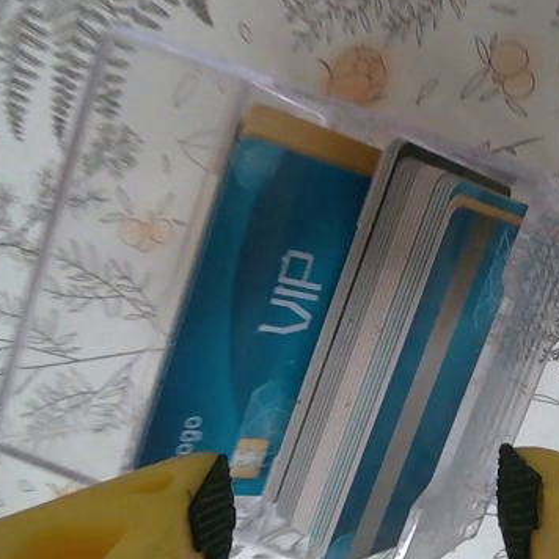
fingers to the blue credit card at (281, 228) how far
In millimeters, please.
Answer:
roughly 57 millimeters
